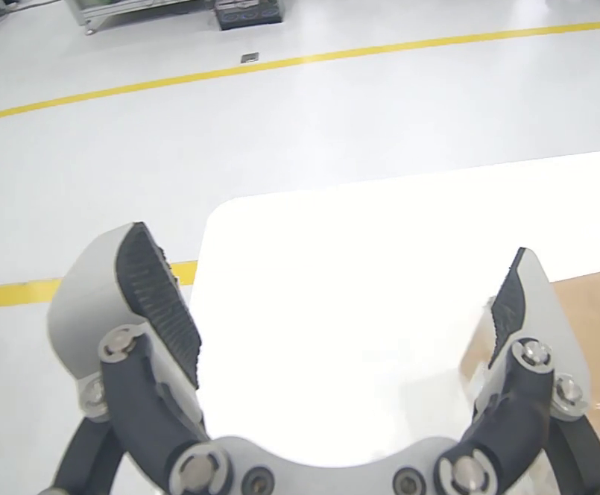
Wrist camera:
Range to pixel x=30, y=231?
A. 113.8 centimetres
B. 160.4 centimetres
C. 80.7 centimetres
B. 160.4 centimetres
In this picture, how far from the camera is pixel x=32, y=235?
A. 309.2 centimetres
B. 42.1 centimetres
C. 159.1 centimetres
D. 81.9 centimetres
C. 159.1 centimetres
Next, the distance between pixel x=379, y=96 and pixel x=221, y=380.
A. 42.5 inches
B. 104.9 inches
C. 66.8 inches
C. 66.8 inches
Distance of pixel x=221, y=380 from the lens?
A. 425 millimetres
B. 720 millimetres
A. 425 millimetres
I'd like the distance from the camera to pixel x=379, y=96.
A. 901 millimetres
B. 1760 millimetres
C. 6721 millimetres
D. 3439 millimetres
B. 1760 millimetres
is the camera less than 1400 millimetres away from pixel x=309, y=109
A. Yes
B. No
B. No
